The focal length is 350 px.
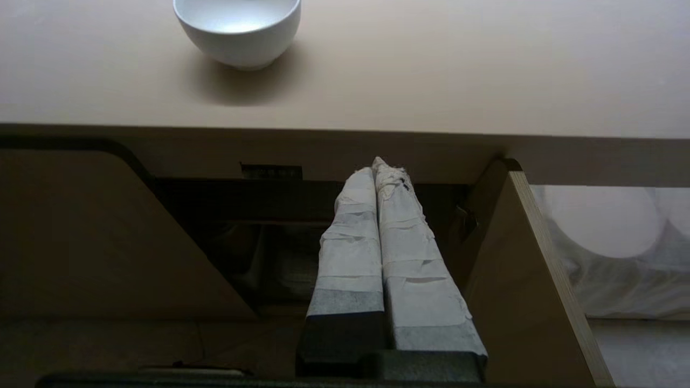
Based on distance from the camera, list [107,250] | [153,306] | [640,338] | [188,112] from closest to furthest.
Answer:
[188,112], [107,250], [153,306], [640,338]

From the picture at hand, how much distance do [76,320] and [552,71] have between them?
1301 mm

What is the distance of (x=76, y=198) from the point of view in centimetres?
41.2

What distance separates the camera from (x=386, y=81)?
350 millimetres

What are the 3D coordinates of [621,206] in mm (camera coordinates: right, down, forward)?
(646, 32, 804)

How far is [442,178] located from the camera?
39.3cm

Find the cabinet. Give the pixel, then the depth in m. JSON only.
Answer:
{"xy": [108, 237], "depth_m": 0.509}

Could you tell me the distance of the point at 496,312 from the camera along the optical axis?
0.402m

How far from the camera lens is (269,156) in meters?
0.359

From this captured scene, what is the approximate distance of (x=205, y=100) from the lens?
0.329 m

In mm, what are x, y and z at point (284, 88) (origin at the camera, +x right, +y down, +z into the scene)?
(-61, -103, 340)

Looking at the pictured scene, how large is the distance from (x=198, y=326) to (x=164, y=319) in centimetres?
10.0

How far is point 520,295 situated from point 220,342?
908mm

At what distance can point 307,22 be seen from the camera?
0.396m

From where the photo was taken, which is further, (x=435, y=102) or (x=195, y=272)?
(x=195, y=272)

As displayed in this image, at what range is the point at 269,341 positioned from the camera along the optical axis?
1008 mm

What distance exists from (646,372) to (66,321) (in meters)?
1.762
